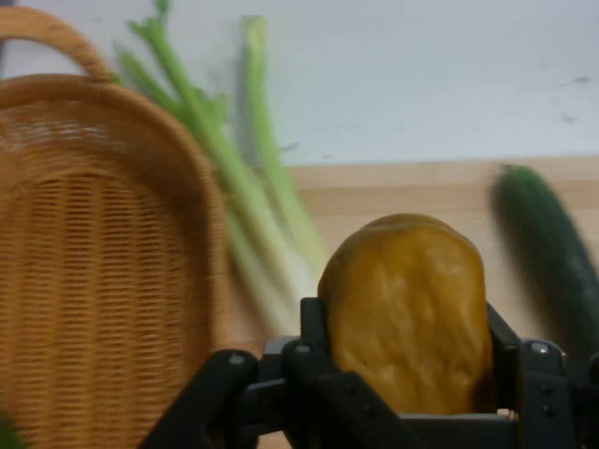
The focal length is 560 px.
The spot at (562, 45): less than 85 centimeters from camera? Answer yes or no. -> Yes
Camera distance of the point at (407, 314), in centimetres? Roughly is fine. Just the number. -> 15
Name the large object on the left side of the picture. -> It is a woven wicker basket with a handle.
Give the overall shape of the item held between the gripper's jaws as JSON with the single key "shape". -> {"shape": "rounded"}
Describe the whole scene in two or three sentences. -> A black gripper holds a shiny, brownish-yellow, rounded object above a light wooden surface. A woven basket is on the left, green onions lie near the middle, and a dark green cucumber is on the right. A white surface fills the background at the top.
